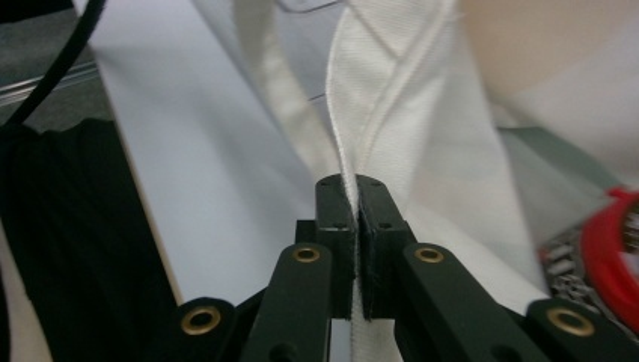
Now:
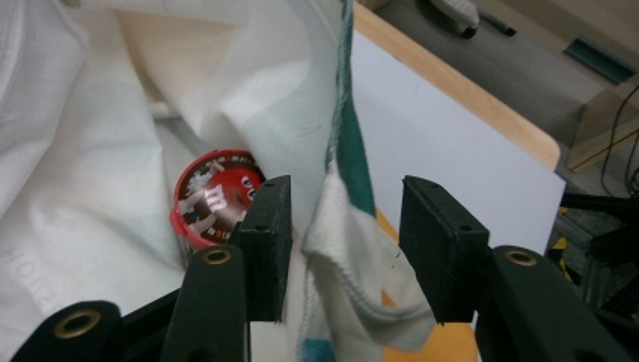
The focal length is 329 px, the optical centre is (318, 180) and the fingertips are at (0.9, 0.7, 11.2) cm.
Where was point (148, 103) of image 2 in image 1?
[487, 101]
